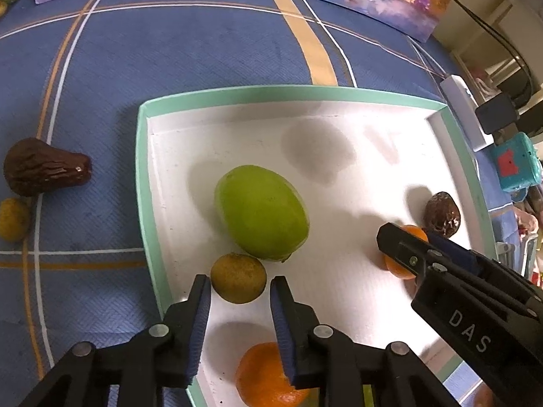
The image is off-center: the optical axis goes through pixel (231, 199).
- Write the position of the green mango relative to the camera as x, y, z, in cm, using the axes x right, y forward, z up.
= (1.0, 10.8, 0.0)
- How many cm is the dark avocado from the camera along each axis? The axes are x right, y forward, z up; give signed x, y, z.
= (-9.8, 10.3, 2.4)
